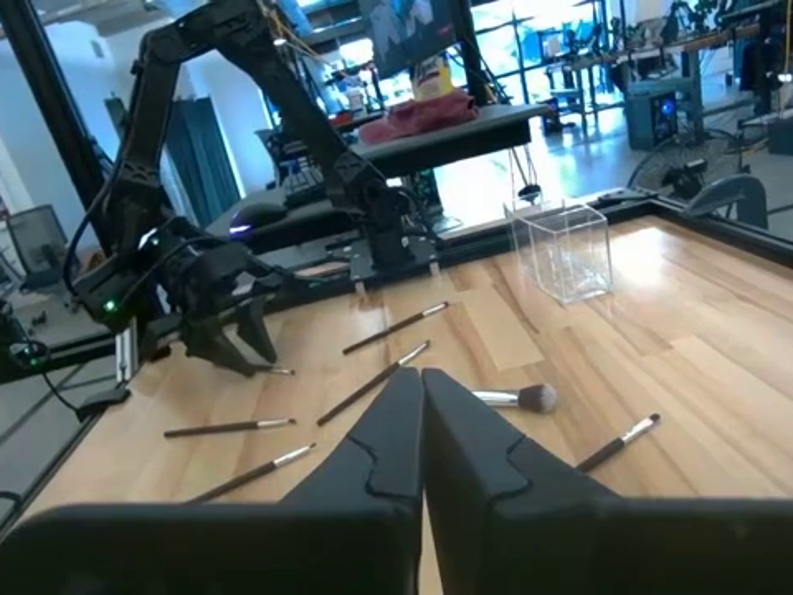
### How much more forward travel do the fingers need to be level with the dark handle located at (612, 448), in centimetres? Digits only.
19.7

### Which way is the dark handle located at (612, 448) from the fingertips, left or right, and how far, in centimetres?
right 14.6

